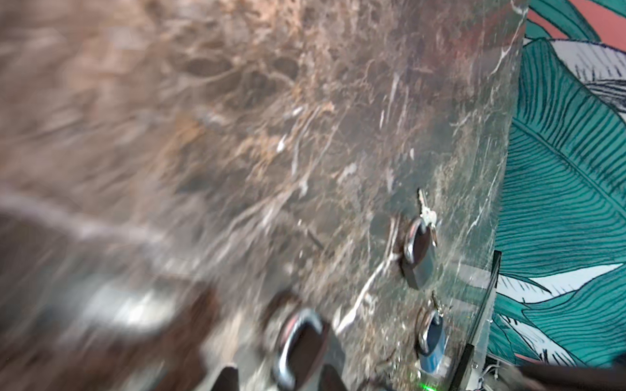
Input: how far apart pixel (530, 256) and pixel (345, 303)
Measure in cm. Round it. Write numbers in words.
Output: sixty-two centimetres
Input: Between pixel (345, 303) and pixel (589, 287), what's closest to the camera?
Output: pixel (345, 303)
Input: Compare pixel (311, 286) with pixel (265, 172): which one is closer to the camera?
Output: pixel (265, 172)
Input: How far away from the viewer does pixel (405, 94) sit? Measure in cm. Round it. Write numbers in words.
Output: eighteen centimetres
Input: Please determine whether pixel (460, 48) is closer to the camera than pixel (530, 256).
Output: yep
